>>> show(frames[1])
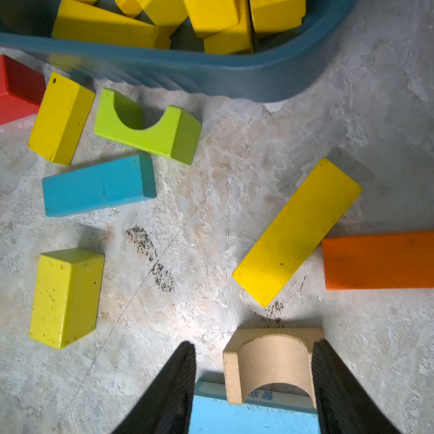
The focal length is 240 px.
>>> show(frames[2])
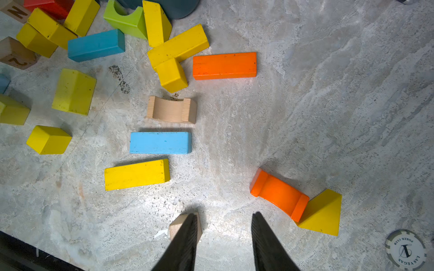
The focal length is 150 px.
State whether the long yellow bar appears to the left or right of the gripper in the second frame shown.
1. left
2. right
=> 1
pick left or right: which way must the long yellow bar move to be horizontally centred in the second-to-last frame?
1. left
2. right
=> 1
